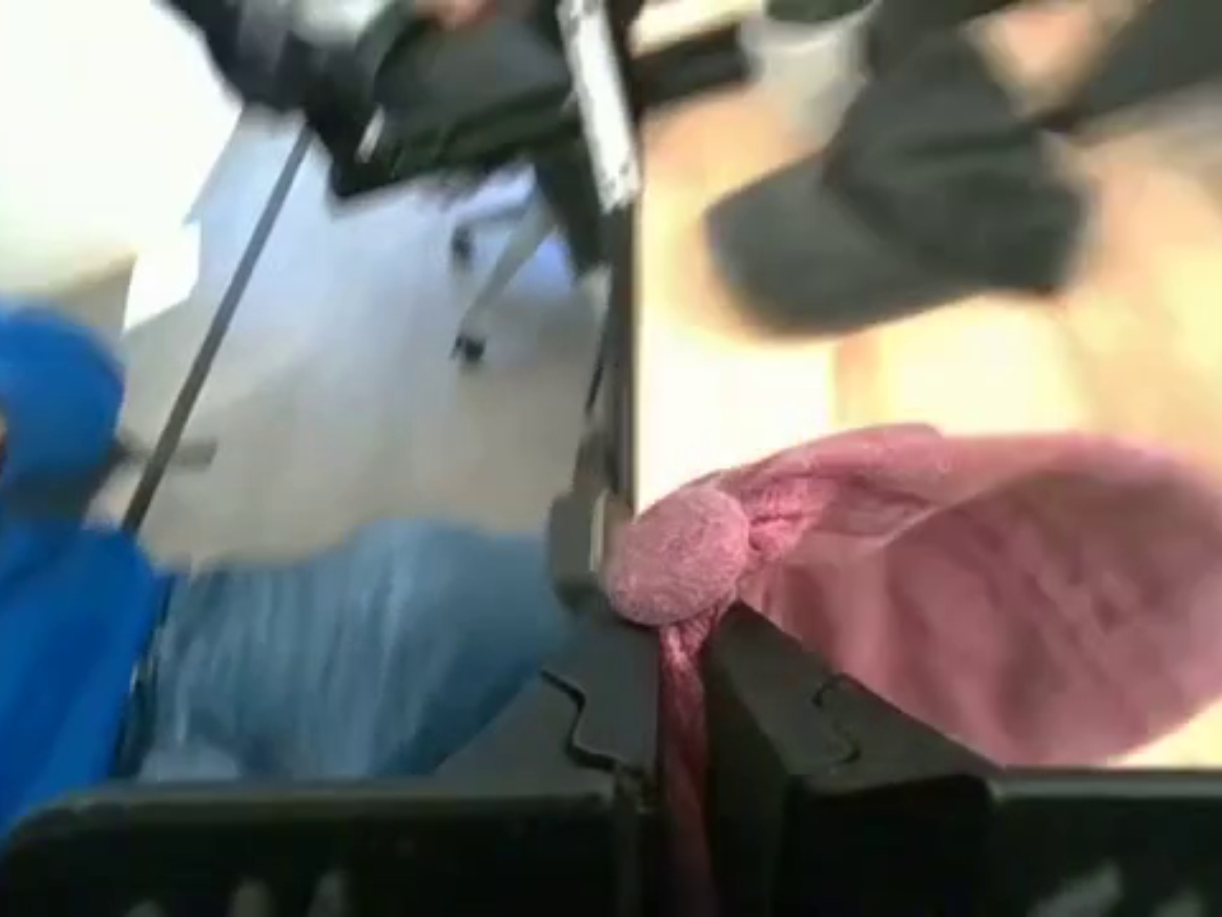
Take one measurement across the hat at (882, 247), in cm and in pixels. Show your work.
Physical size ≈ 17.7 cm
Opposite edges: (780, 324), (1036, 131)
Apparent size = sqrt((1036 - 780)^2 + (324 - 131)^2) = 321 px
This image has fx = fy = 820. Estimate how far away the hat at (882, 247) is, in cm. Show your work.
Distance = focal length * physical size / apparent size = 820 * 17.7 / 321 = 45.2 cm
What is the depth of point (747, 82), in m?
0.634
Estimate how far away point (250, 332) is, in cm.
236.2
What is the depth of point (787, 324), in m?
0.470
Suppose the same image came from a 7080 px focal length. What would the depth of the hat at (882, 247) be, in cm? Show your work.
Distance = focal length * physical size / apparent size = 7080 * 17.7 / 321 = 390.4 cm
